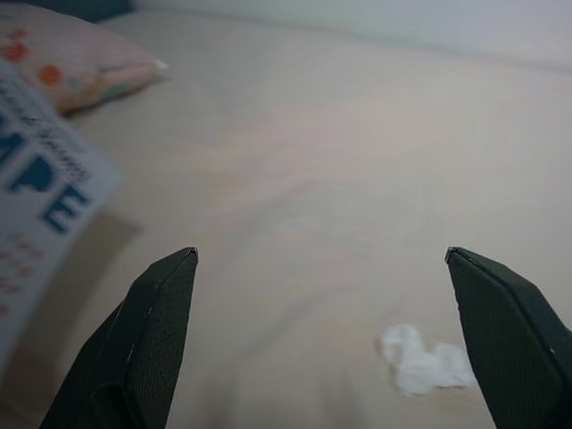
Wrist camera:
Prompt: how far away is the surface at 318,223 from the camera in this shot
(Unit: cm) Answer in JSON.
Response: {"result_cm": 45.2}

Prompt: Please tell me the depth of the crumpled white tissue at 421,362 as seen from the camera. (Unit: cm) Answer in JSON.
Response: {"result_cm": 31.1}

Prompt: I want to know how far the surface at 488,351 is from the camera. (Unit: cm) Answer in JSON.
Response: {"result_cm": 8.8}

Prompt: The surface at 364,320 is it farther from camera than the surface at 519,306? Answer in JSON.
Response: {"result": true}

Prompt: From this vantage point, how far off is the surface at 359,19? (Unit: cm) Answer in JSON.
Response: {"result_cm": 86.4}

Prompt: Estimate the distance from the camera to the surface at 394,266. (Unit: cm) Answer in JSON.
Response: {"result_cm": 40.0}

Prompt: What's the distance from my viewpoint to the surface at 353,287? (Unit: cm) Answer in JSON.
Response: {"result_cm": 38.1}

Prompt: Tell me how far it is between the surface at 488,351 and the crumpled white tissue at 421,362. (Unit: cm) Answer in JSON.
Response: {"result_cm": 24.5}

